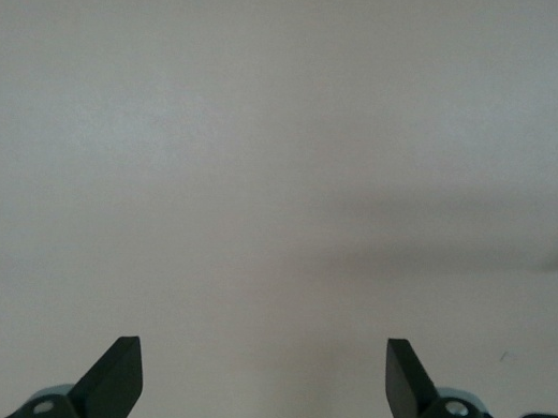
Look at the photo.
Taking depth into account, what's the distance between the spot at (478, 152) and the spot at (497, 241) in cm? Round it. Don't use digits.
Fourteen centimetres

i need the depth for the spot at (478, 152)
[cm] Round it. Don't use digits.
Sixty-three centimetres

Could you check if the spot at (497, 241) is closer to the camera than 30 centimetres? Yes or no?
No

